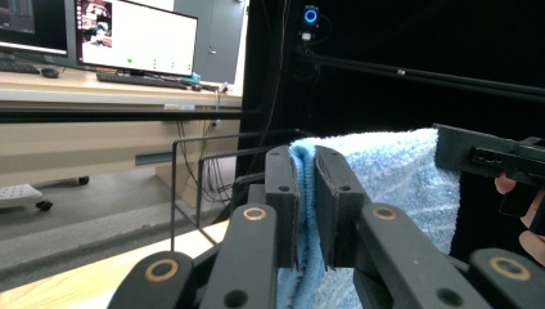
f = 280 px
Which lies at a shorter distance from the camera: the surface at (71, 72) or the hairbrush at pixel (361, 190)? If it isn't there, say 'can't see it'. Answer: can't see it
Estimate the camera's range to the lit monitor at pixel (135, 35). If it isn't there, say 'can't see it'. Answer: 152 centimetres
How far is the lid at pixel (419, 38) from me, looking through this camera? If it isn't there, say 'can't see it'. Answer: can't see it
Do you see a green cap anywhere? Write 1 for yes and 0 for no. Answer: 0
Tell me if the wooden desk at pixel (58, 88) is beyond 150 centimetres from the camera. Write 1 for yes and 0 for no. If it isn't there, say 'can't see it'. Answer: 0
